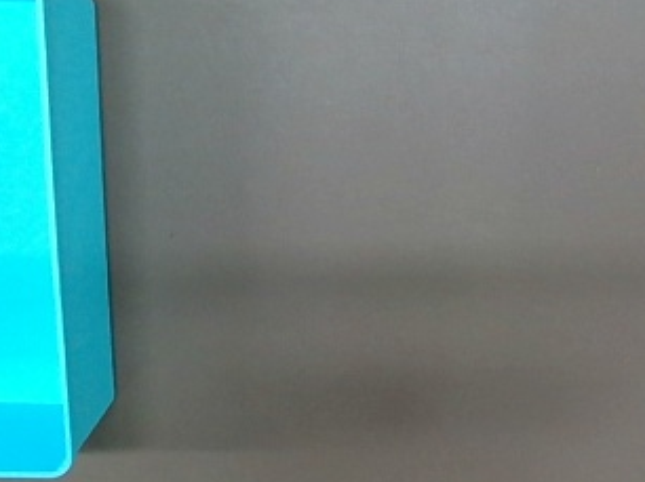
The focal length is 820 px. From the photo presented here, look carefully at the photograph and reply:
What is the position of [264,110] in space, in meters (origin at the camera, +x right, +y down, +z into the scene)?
(-0.038, -0.092, 0.595)

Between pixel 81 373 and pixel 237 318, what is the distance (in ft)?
0.373

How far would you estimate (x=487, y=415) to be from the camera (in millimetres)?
615

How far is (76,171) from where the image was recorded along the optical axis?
0.562 metres

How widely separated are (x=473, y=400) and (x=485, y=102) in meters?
0.225

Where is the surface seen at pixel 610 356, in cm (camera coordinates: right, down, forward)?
(21.8, 8.8, 59.4)

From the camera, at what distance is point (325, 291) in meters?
0.613

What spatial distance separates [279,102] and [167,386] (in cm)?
23.0

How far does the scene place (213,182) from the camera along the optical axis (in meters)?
0.610

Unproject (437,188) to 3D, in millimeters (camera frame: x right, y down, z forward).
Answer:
(84, -38, 589)

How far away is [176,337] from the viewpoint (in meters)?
0.635

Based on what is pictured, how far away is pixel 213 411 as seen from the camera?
642 mm

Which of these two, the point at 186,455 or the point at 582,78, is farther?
the point at 186,455

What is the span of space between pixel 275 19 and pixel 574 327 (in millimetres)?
309

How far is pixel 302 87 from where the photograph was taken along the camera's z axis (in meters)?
0.589

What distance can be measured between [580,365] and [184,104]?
1.138 feet

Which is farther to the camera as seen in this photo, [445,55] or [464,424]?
[464,424]

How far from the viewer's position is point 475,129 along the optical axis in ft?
1.895

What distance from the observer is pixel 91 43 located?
590 mm

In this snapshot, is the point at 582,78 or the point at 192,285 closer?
the point at 582,78

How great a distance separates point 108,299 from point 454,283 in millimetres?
253
